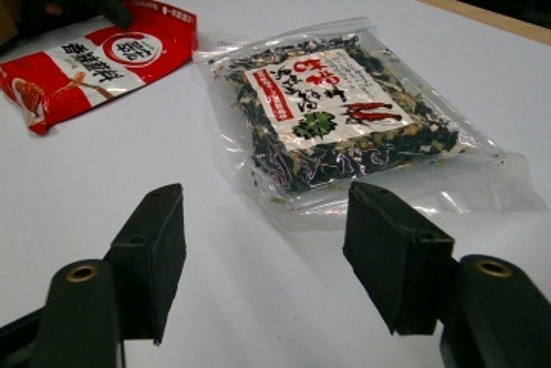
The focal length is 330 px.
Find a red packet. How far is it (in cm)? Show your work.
Position in the image: (71, 77)
Opposite edges: (12, 99), (195, 19)
Size in pixels = √((195 − 12)² + (99 − 19)²) = 200 px
Physical size ≈ 21.4 cm
Distance = focal length × physical size / size in pixels = 330 × 21.4 / 200 = 35.3 cm
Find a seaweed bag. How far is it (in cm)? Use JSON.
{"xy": [332, 118], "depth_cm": 25.1}
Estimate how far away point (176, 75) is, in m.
0.344
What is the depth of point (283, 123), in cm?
25.2
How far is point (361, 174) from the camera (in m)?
0.220
